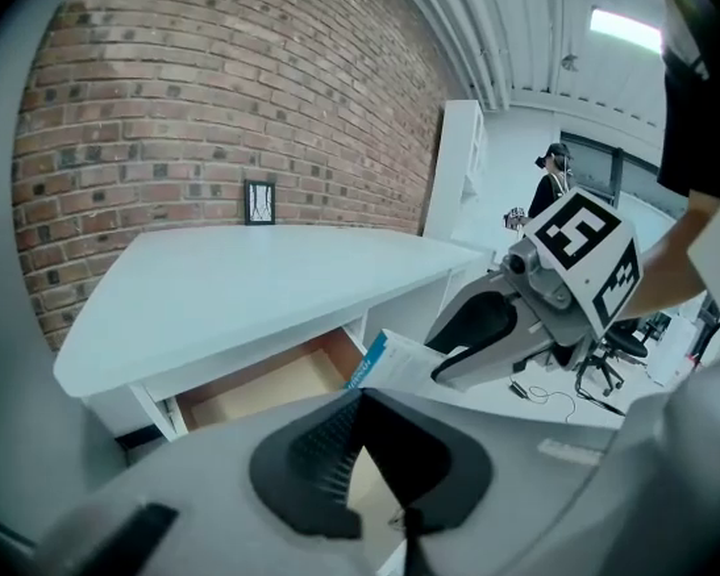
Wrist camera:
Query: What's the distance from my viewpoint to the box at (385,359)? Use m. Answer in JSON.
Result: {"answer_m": 0.15}
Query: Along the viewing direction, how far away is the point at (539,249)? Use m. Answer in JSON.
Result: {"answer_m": 0.13}
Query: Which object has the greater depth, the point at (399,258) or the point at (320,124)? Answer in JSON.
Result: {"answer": "point at (320,124)"}
